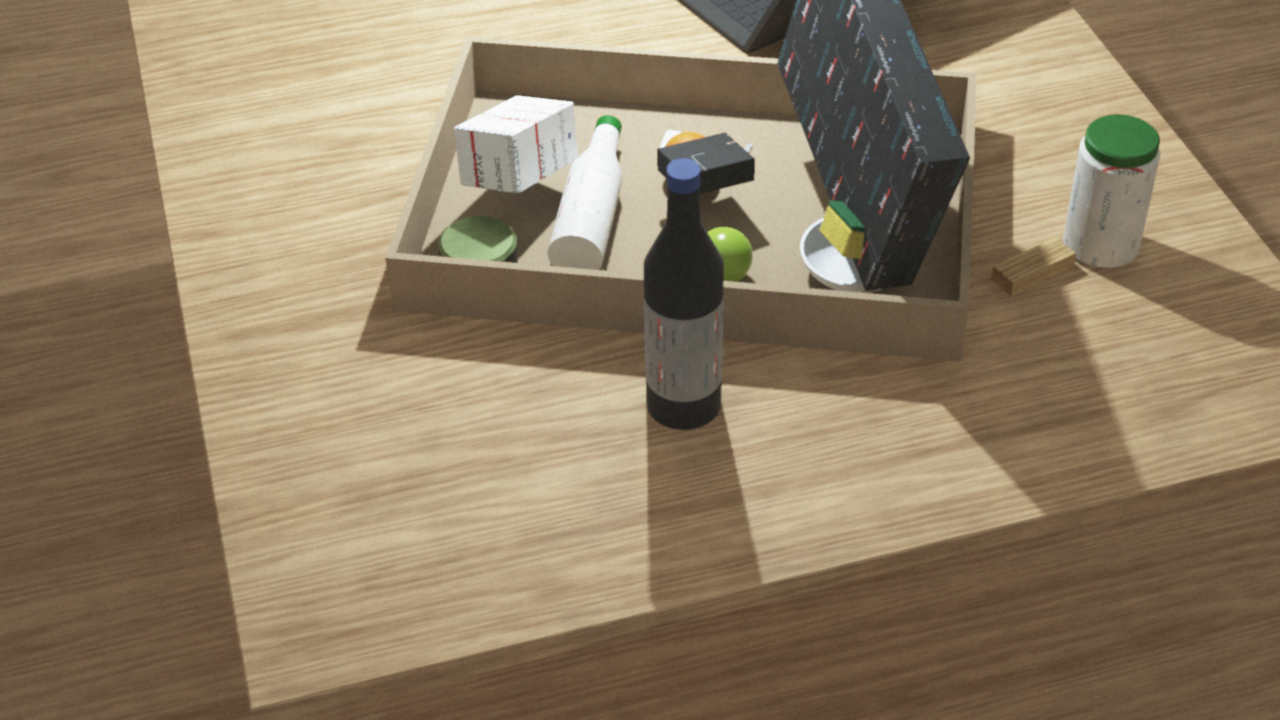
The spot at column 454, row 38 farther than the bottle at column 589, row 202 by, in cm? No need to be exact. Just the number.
33
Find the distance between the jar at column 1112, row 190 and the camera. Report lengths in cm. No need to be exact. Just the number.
196
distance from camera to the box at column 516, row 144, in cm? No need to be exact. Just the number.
201
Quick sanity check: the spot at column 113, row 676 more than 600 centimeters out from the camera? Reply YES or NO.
NO
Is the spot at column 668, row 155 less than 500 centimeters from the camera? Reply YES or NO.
YES
